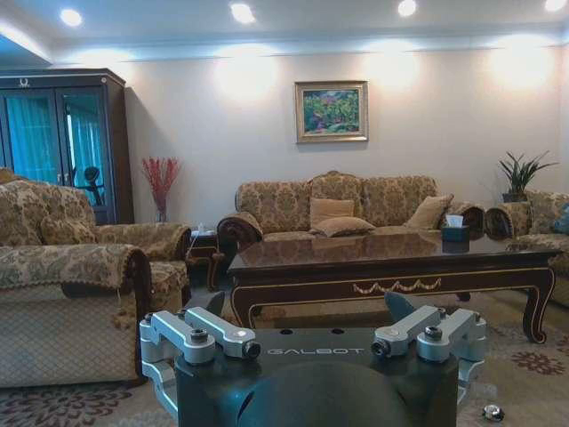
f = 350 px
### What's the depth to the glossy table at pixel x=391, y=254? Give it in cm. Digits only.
188.0

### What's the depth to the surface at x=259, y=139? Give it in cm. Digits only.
388.7

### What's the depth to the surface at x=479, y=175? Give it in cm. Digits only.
404.5

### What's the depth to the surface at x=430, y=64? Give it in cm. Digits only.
392.1

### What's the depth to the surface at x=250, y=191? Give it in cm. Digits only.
363.1

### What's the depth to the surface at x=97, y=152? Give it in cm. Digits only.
345.5

